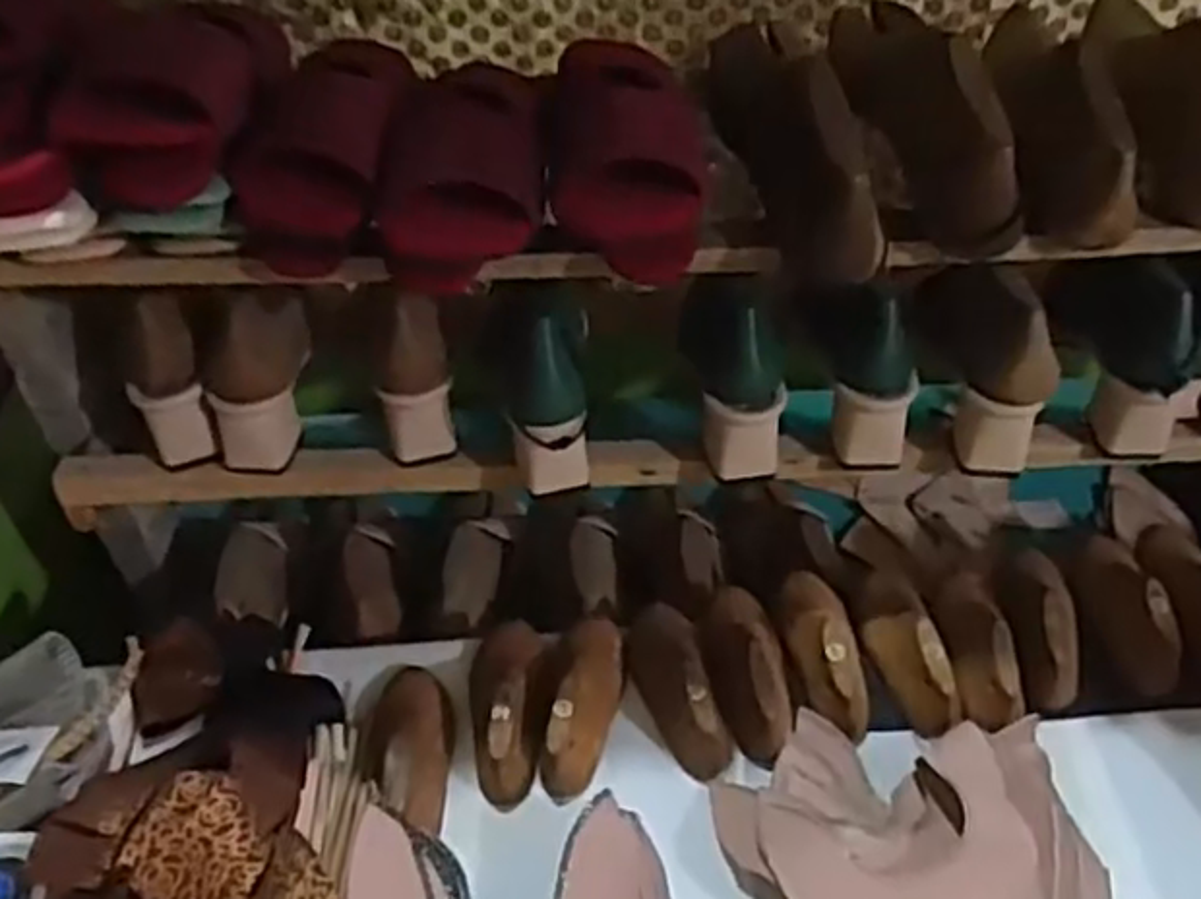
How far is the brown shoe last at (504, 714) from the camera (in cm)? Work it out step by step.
Edge pixels: (517, 619), (500, 811)
Actual size parallel to the image plane ≈ 13.2 cm
Apparent size = sqrt((517 - 500)^2 + (811 - 619)^2) = 193 px
Focal length ≈ 1140 px
Depth = focal length * actual size / apparent size = 1140 * 13.2 / 193 = 78.0 cm
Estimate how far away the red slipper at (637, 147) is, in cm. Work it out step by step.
Edge pixels: (635, 44), (626, 278)
Actual size parallel to the image plane ≈ 14.6 cm
Apparent size = sqrt((635 - 626)^2 + (278 - 44)^2) = 234 px
Depth = focal length * actual size / apparent size = 1140 * 14.6 / 234 = 71.1 cm
